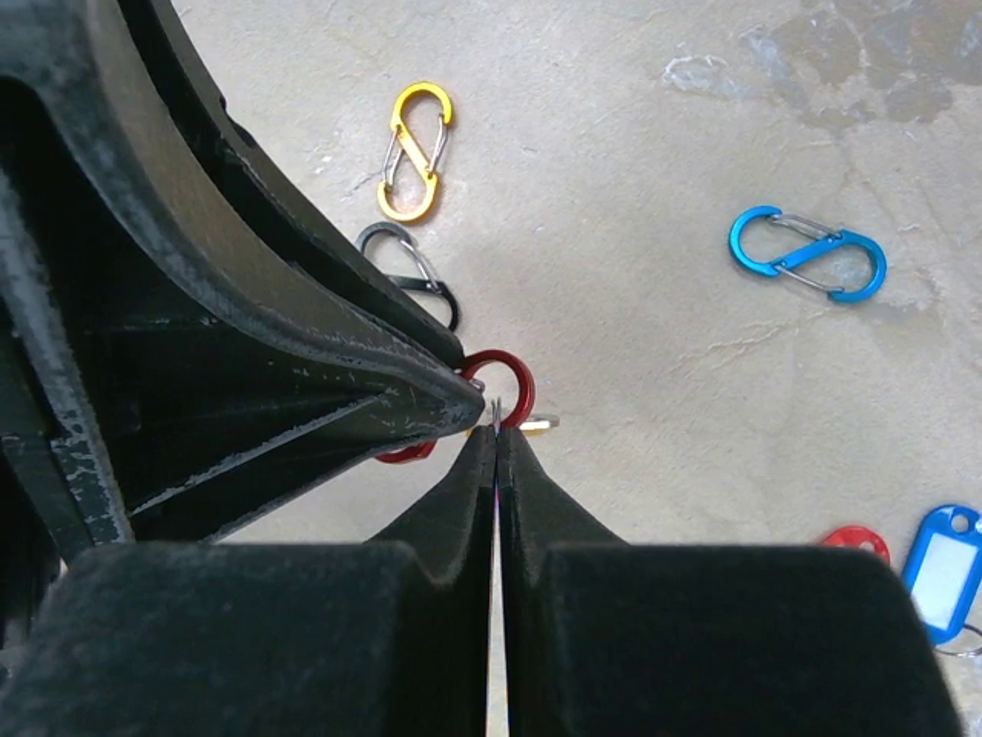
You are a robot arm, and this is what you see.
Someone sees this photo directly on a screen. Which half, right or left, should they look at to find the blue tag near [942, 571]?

right

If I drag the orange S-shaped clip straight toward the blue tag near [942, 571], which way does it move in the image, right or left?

right

